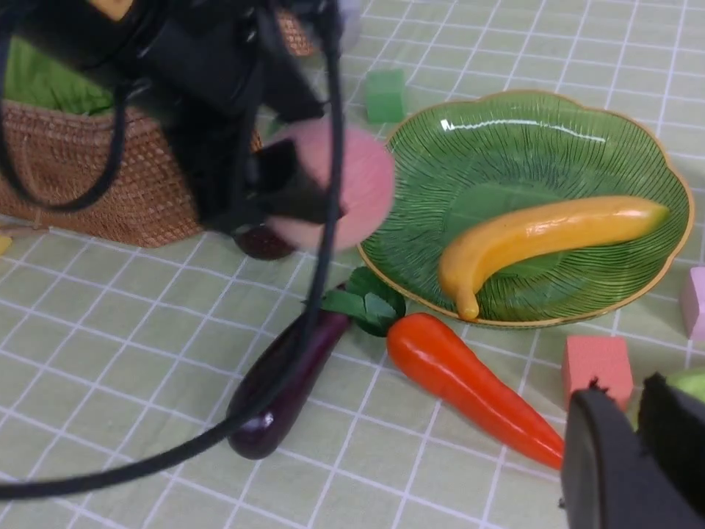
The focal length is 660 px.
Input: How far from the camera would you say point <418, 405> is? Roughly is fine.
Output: 44 centimeters
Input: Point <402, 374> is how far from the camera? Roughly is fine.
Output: 46 centimeters
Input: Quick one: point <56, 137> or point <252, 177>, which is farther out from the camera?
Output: point <56, 137>
